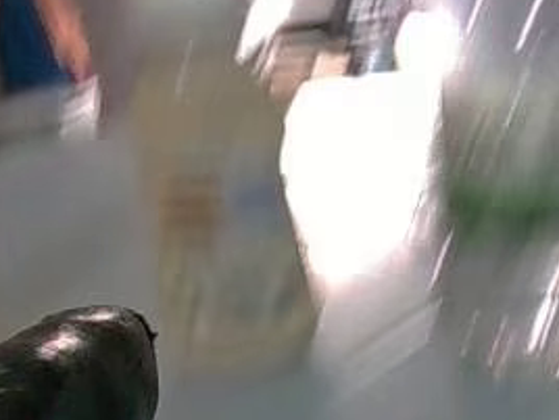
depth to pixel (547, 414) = 27 centimeters
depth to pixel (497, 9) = 26 centimeters
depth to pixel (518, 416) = 27 centimeters
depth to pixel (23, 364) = 8 centimeters
